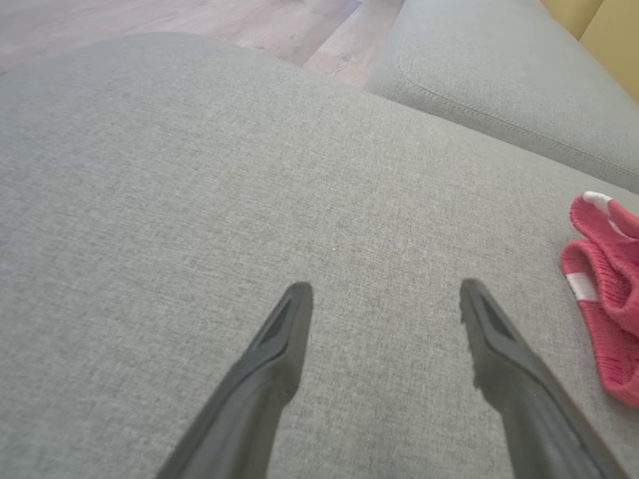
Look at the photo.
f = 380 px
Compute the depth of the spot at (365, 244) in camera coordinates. Approx. 0.192 meters
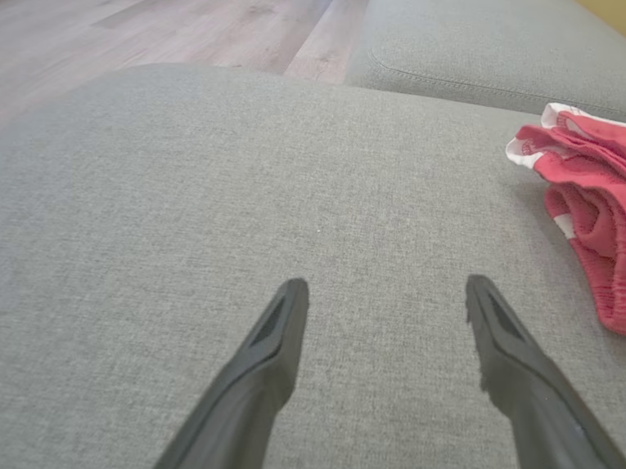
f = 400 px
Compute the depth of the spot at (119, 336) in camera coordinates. Approx. 0.169 meters
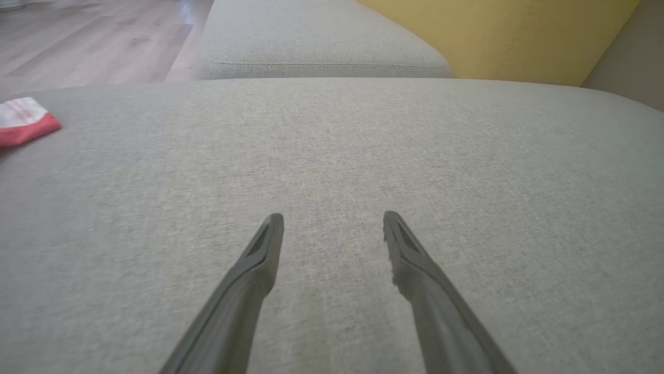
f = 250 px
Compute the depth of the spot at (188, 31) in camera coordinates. Approx. 1.663 meters
